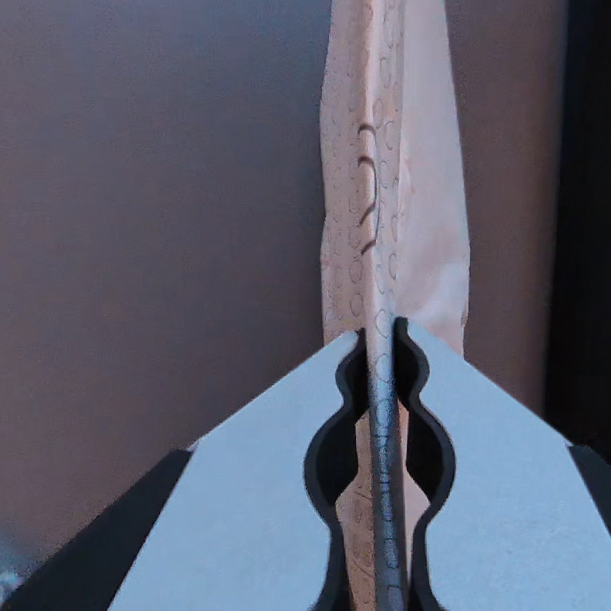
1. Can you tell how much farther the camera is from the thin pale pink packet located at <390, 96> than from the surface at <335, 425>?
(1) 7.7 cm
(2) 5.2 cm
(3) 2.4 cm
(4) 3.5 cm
2
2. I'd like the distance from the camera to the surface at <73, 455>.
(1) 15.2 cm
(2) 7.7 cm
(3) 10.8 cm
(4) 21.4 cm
4
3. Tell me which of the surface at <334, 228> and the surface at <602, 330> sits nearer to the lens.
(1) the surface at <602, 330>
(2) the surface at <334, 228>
2
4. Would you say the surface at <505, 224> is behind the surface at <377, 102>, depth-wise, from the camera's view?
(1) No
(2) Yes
2
